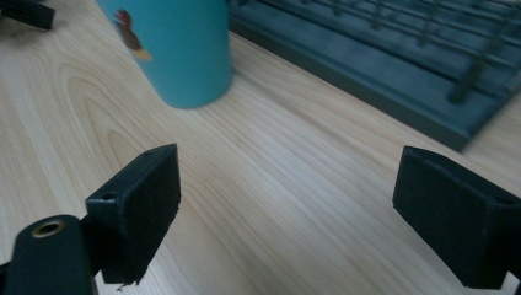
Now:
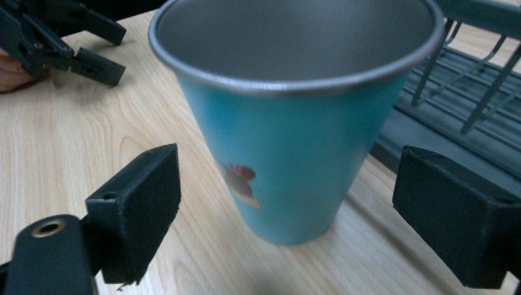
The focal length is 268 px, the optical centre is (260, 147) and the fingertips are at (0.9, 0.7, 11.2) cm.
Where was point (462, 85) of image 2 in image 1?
out of view
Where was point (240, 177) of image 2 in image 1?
[124, 25]
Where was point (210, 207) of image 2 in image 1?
[137, 97]
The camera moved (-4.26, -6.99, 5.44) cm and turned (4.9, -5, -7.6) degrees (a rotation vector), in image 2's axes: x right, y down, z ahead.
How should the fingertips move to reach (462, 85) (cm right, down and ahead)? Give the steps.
In image 1: out of view, so can't triangulate
Estimated depth ≈ 18.1 cm
Right of the camera ≈ 13.8 cm
Down from the camera ≈ -4.2 cm
Offset = (right, down, depth) - fingertips = (13.8, -4.2, 18.1) - (0.9, 0.7, 11.2) = (12.9, -4.9, 6.9) cm
Between the fingers? no
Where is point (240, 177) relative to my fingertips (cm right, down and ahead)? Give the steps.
In image 1: (124, 25)
Lens distortion: small
Without the rotation = (124, 25) rotated by (-4.9, 5, 7.6) degrees = (171, 41)
Parallax in y = 41 - 177 = -136 px
Pixels from centre = 41 - 147 = -106 px
Depth = (focal length * move down - pixels from centre * move ahead) / parallax = (268 * (-6.99) - (-106) * 5.44) / (-136) = (-1873.32 - (-576.64)) / (-136) = -1296.68 / (-136) = 9.5 cm
Right of the camera = (x - centre x) * depth / focal length = (240 - 260) * 9.5 / 268 = -0.7 cm
Down from the camera = (y - centre y) * depth / focal length = (177 - 147) * 9.5 / 268 = 1.1 cm
Offset = (right, down, depth) - fingertips = (-0.7, 1.1, 9.5) - (0.9, 0.7, 11.2) = (-1.6, 0.4, -1.7) cm
Between the fingers? yes
